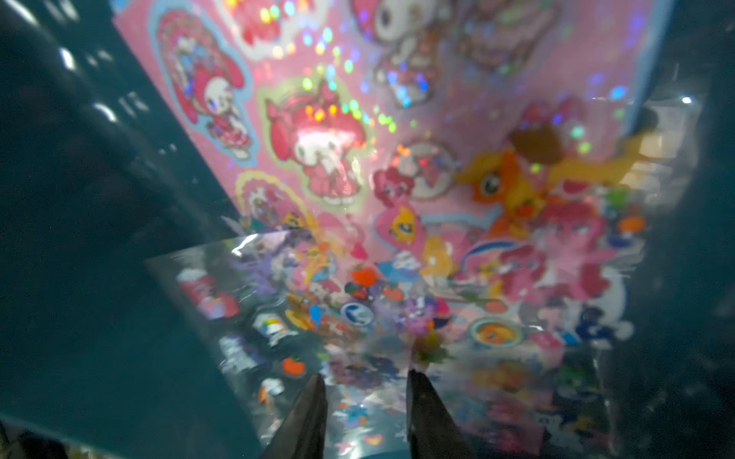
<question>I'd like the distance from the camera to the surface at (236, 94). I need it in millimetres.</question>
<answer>61 mm.</answer>
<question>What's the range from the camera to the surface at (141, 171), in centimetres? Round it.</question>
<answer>It's 8 cm away.</answer>
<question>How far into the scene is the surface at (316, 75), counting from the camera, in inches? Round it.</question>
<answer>About 2 in.</answer>
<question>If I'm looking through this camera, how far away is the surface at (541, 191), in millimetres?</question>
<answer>About 61 mm from the camera.</answer>
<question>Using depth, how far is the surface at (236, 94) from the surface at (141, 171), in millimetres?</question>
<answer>Around 41 mm, point to point.</answer>
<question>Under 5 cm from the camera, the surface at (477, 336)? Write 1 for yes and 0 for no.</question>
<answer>0</answer>
